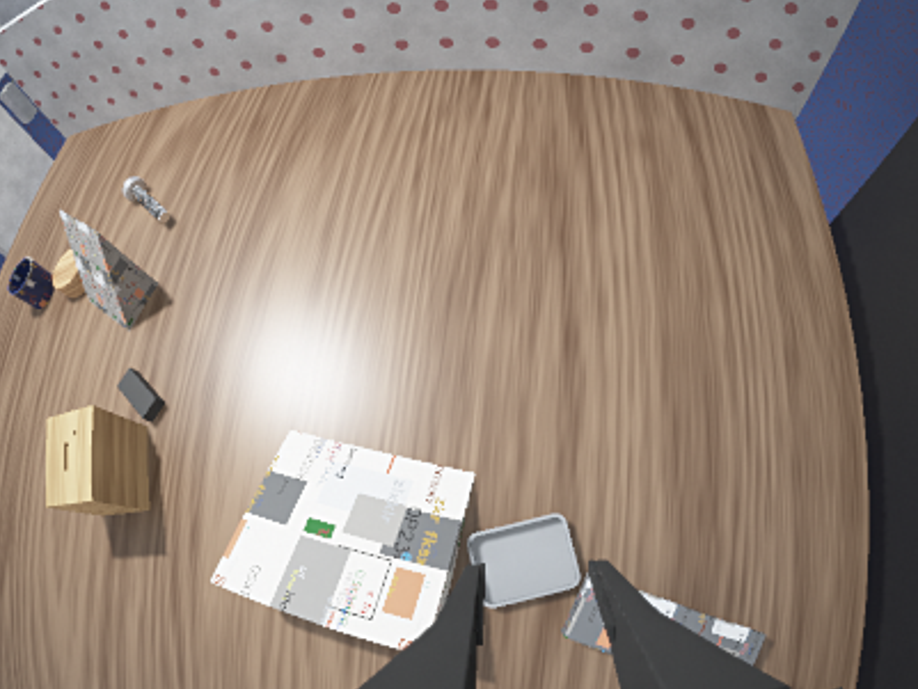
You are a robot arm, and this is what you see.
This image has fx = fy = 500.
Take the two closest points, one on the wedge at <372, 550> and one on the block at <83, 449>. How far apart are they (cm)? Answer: 12.8 cm.
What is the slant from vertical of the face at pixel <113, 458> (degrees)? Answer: 0 degrees.
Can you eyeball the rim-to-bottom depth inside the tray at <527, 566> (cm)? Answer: 1.0 cm.
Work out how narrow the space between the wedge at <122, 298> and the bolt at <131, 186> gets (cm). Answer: 5.7 cm.
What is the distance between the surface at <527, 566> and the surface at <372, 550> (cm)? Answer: 11.3 cm.
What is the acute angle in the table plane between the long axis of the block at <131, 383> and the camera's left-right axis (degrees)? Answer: 36 degrees.
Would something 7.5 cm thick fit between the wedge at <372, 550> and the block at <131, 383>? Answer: Yep.
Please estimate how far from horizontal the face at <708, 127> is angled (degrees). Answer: 0 degrees.
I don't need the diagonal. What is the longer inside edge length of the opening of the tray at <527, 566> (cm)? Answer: 6.9 cm.
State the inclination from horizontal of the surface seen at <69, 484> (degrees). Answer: 0 degrees.
